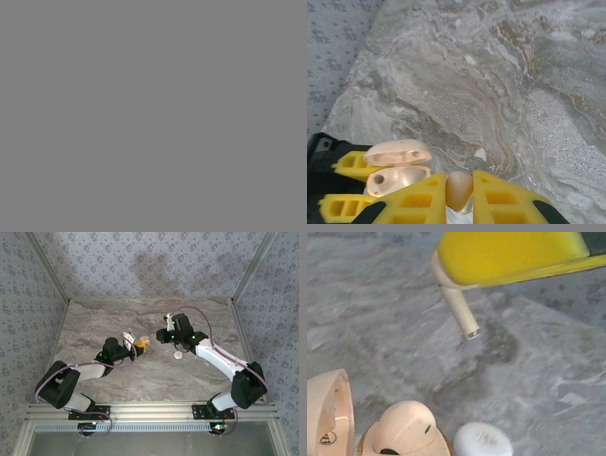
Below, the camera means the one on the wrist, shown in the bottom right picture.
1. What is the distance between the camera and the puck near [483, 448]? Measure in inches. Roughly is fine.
About 12 inches.
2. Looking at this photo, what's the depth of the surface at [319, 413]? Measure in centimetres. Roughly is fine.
About 6 centimetres.
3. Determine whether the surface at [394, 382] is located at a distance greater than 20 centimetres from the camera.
Yes.
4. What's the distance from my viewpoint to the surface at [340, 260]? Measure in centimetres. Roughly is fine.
About 58 centimetres.
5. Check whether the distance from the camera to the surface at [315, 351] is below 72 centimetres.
Yes.
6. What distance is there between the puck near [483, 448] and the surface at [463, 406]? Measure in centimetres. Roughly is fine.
About 7 centimetres.
